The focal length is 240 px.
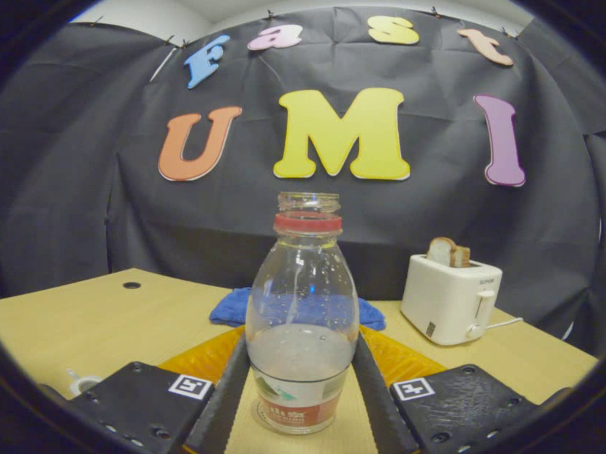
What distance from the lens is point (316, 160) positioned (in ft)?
1.947

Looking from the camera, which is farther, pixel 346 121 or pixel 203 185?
pixel 203 185

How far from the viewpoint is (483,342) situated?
0.289 m

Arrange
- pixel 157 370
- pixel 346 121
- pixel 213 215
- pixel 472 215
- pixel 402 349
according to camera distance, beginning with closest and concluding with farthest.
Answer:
pixel 157 370 → pixel 402 349 → pixel 472 215 → pixel 346 121 → pixel 213 215

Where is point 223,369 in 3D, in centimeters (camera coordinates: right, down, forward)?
(-3.8, 7.7, 8.6)

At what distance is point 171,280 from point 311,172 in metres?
0.579

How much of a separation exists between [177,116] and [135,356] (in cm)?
94.0

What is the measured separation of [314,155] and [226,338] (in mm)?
564

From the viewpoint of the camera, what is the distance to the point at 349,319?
0.105 metres

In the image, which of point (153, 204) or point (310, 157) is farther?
point (153, 204)

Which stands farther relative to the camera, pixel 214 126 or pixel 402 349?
pixel 214 126

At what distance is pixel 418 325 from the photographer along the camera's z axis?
1.293 feet

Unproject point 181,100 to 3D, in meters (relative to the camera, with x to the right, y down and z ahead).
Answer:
(-0.525, -0.613, 0.752)

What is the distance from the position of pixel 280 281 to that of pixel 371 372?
0.067 meters

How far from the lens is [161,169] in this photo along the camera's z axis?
73.9 cm

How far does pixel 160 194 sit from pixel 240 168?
1.161ft

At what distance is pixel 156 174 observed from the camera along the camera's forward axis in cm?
74.4

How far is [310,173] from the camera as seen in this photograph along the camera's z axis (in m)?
0.596

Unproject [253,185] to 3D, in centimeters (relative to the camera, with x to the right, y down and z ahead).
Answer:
(-14.3, -13.4, 64.1)

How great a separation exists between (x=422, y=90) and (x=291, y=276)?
0.710 meters

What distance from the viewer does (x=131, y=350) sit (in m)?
0.243

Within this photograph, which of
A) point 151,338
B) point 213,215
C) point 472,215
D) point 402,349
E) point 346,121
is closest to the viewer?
point 402,349

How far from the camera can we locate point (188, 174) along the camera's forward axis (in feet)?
2.302
